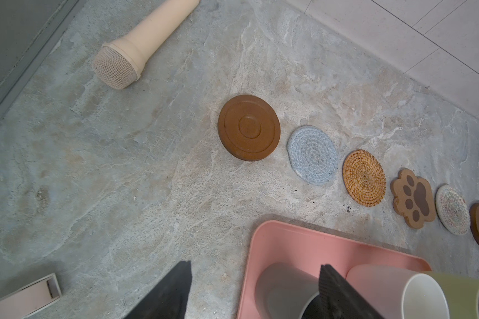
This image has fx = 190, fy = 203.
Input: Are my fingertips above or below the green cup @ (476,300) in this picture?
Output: In the picture, the fingertips are above the green cup @ (476,300).
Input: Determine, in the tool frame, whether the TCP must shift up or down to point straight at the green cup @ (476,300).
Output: Shift down.
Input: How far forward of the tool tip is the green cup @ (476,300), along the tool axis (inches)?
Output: I'd say 2.9in.
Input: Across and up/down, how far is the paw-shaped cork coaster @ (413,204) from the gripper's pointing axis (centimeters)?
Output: Move 33.0cm right and 16.5cm down.
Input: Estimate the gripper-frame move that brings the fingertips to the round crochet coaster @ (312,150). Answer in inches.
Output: Shift 4.0in right, 2.1in down and 9.9in forward.
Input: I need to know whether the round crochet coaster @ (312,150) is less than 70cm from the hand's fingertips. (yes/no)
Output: yes
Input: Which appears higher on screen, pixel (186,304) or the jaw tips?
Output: In the photo, the jaw tips appear higher than pixel (186,304).
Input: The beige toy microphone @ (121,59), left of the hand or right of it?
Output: The beige toy microphone @ (121,59)? left.
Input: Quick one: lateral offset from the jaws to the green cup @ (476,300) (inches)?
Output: I'd say 11.0in right.
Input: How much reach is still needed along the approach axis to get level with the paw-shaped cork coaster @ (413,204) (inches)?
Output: 9.8in in the pointing direction.
